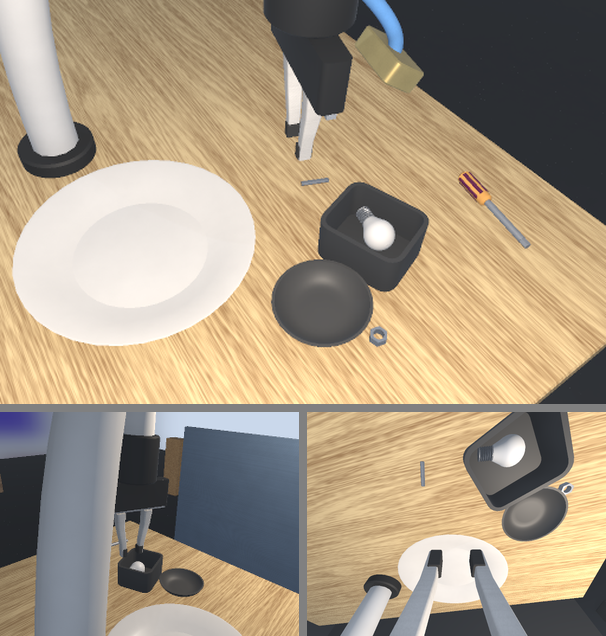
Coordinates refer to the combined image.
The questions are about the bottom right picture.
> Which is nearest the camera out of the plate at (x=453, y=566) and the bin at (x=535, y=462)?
bin
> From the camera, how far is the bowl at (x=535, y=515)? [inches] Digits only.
8.2
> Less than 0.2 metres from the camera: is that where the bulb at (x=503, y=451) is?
yes
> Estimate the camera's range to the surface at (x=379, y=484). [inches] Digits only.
7.4
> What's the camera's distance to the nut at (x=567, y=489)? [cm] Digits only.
18.4
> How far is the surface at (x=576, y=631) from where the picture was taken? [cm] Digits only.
35.6
